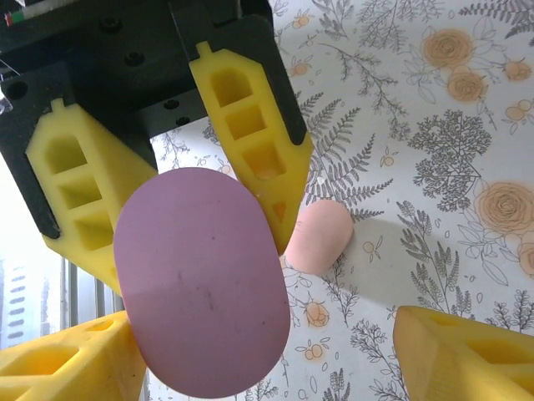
Q: gripper to the matte lilac pebble-shaped case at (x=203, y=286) move?? left right up down fwd back
[metres] Answer in JSON. Use signs: + is right and up and forward.
A: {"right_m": -0.017, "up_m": 0.019, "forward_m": -0.006}
